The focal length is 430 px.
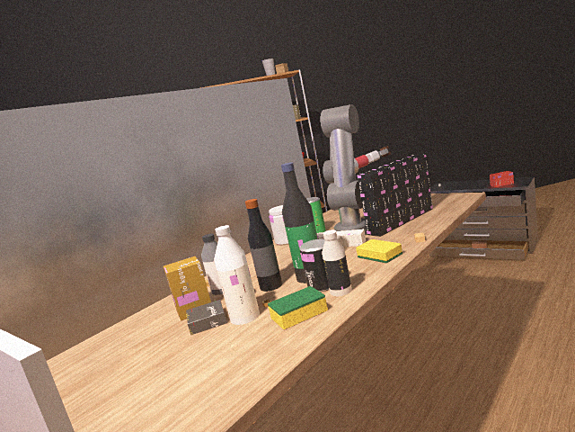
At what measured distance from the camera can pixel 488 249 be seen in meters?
2.636

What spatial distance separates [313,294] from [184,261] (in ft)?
1.118

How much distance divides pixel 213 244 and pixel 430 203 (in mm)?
771

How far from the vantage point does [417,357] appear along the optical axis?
74.26 inches

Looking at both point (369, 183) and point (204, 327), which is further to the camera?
point (369, 183)

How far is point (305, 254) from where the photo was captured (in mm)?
1011

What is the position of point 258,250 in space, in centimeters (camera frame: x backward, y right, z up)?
(-107.5, -7.1, -8.5)

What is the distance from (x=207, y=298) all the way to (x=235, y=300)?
0.472 ft

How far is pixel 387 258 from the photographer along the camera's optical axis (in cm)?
110.4

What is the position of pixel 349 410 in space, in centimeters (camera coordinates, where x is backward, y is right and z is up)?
(-166.9, 24.3, -75.7)

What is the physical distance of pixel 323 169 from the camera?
1.632 meters

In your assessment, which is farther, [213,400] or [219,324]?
[219,324]

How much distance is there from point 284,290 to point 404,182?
562 mm

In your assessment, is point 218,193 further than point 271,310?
Yes

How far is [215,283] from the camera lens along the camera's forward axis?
1.143m

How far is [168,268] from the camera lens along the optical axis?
1046mm

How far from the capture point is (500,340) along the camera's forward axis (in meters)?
1.860
